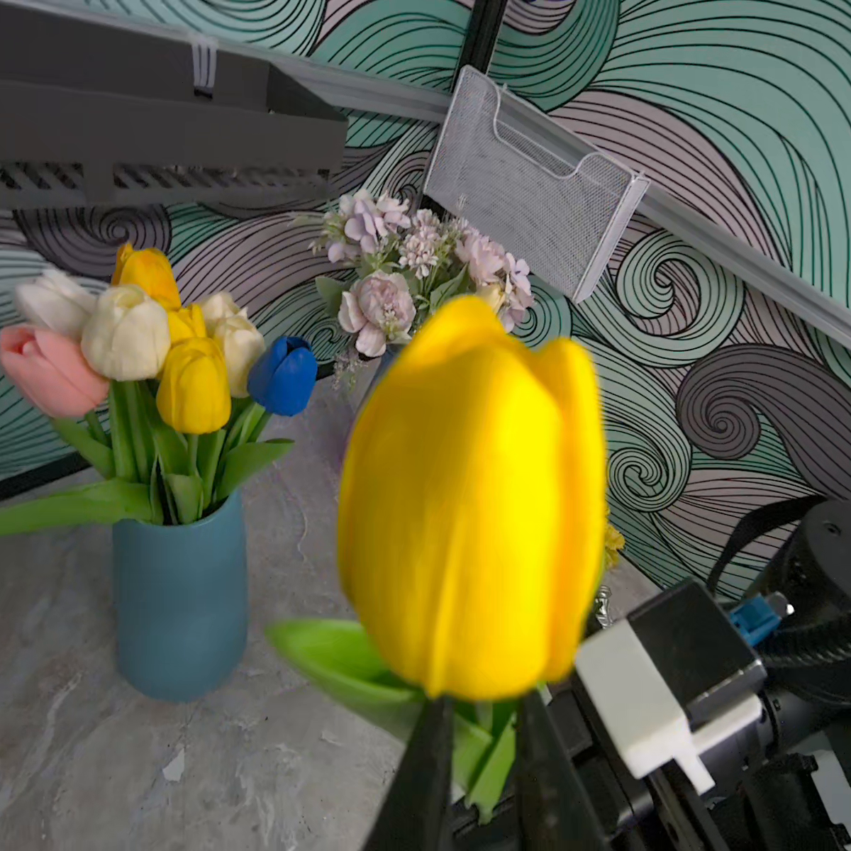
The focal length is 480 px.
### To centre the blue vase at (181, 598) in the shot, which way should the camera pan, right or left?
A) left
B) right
A)

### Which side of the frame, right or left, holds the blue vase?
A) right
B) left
B)

